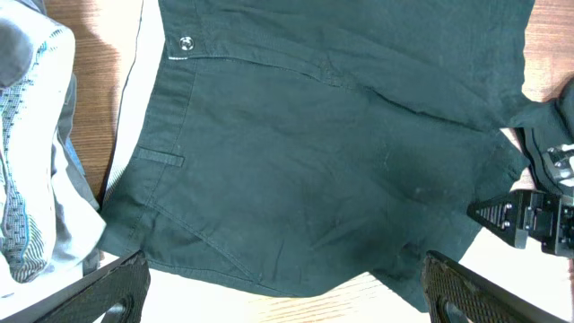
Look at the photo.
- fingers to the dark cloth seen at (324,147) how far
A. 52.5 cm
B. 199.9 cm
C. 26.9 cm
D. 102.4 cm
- C.
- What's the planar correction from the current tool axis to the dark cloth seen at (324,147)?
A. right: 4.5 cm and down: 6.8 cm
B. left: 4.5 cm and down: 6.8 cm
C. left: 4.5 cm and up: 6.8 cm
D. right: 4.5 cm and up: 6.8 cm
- A.
